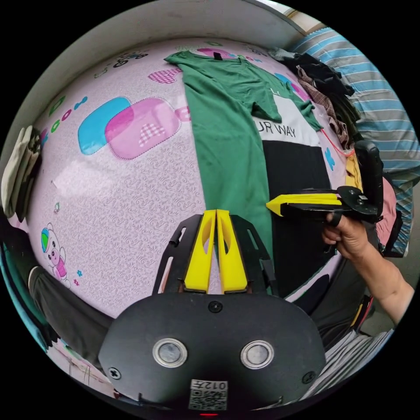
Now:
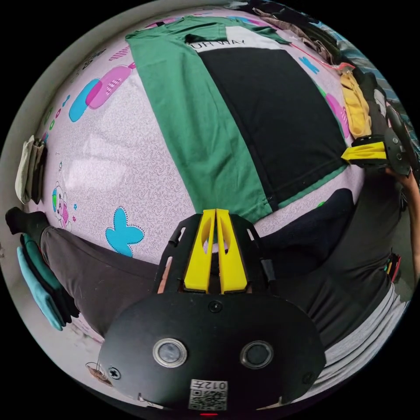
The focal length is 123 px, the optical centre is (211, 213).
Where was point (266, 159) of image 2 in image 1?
[281, 274]
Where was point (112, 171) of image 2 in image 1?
[144, 266]
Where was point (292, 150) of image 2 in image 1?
[299, 263]
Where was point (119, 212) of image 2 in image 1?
hidden
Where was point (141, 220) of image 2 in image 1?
hidden
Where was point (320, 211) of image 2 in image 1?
[304, 300]
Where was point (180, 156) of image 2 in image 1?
hidden
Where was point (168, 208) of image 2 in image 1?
hidden
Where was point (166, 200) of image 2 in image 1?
hidden
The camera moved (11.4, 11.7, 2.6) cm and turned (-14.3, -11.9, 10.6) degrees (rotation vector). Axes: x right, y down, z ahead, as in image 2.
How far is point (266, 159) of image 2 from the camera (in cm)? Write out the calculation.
Same point in image 1: (281, 274)
Lens distortion: too large to triangulate
Depth ≈ 15.9 cm
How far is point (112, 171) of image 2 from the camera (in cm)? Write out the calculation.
Same point in image 1: (144, 266)
Lens distortion: too large to triangulate
Depth ≈ 15.7 cm
